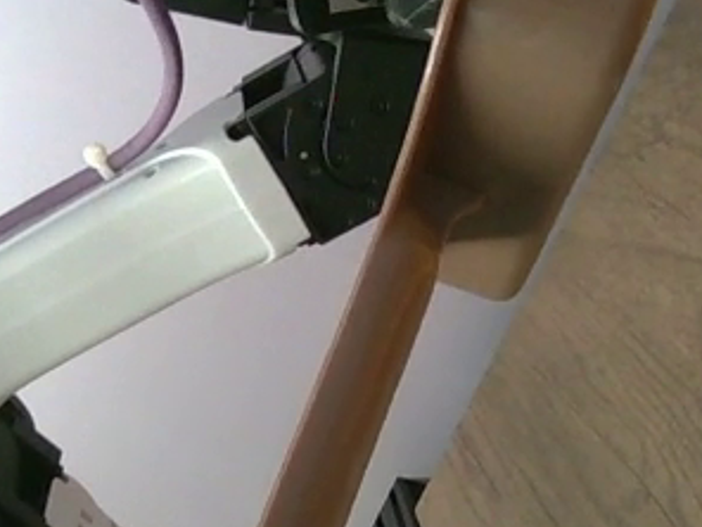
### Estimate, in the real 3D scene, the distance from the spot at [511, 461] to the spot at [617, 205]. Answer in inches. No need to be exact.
Just about 8 inches.

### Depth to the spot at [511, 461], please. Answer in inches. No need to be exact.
It's roughly 26 inches from the lens.

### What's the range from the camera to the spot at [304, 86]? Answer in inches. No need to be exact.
It's roughly 13 inches from the lens.

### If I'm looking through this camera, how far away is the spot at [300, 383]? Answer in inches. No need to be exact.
31 inches.

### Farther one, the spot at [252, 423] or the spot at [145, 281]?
The spot at [252, 423] is deeper.

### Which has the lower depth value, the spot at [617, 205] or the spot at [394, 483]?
The spot at [617, 205] is closer to the camera.

